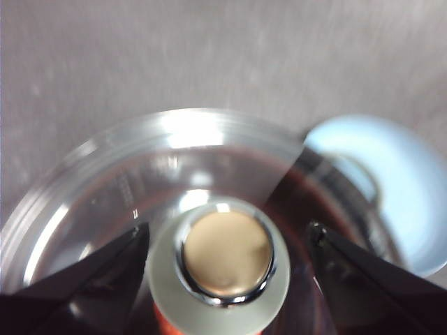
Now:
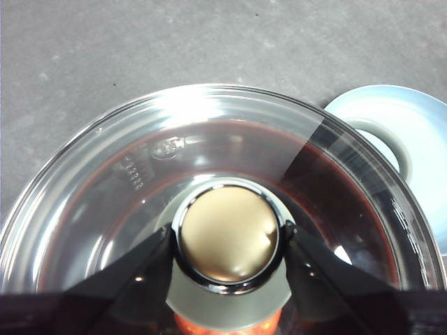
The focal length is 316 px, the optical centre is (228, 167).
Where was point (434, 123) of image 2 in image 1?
[406, 155]
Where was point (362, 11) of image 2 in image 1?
[341, 51]
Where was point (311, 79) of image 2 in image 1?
[295, 109]
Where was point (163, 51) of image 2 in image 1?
[156, 75]
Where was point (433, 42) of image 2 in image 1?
[404, 82]
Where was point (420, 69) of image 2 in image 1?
[393, 105]
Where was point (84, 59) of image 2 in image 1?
[77, 78]
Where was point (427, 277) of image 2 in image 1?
hidden
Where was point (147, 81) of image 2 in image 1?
[139, 102]
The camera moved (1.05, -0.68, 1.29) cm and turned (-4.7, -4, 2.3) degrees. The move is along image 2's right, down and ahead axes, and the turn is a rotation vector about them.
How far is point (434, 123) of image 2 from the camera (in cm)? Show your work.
Same point in image 1: (406, 155)
Lens distortion: small
With the camera's turn undone = (406, 155) rotated by (4.7, 4, -2.3) degrees = (437, 120)
Disparity in x = 437 - 434 = 3 px, too small to triangulate
Estimated depth ≈ 37.5 cm
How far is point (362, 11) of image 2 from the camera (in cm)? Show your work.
Same point in image 1: (341, 51)
Lens distortion: small
With the camera's turn undone = (341, 51) rotated by (4.7, 4, -2.3) degrees = (366, 12)
Disparity in x = 366 - 362 = 4 px, too small to triangulate
Estimated depth ≈ 46.3 cm
